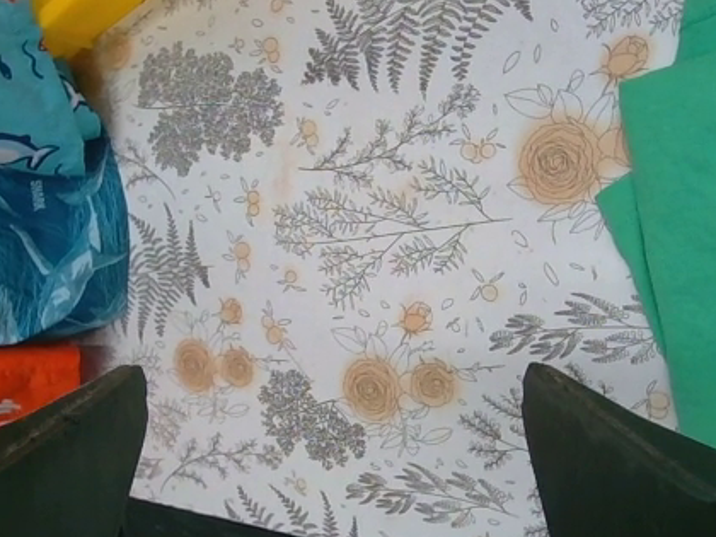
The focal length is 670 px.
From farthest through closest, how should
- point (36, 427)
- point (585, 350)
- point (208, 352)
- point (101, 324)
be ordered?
point (101, 324), point (208, 352), point (585, 350), point (36, 427)

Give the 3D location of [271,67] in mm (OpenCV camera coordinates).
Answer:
(-54, -127, 425)

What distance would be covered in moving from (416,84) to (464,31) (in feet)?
0.122

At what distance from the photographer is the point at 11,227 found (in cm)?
47.3

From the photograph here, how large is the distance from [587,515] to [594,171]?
254mm

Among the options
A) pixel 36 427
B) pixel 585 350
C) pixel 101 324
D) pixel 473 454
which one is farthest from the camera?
pixel 101 324

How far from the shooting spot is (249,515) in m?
0.470

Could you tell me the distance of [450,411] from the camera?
1.262 feet

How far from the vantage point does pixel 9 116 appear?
1.376ft

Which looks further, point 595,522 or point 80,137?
point 80,137

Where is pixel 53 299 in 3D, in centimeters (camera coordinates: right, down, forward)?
(-21.6, 2.2, 46.7)

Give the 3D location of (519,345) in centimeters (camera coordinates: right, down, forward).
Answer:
(8.6, 4.1, 36.1)

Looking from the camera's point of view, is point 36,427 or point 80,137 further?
point 80,137

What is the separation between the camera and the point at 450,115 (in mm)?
369

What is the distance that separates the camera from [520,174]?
353mm

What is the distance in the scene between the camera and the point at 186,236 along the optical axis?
0.475m

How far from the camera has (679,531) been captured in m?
0.080

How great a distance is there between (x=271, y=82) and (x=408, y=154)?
0.107 metres

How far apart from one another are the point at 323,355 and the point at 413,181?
0.410 feet

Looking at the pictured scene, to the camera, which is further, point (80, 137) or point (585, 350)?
point (80, 137)

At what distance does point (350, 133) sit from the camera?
40.1 centimetres

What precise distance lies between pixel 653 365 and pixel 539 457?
0.220 metres

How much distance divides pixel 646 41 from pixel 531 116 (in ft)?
0.203
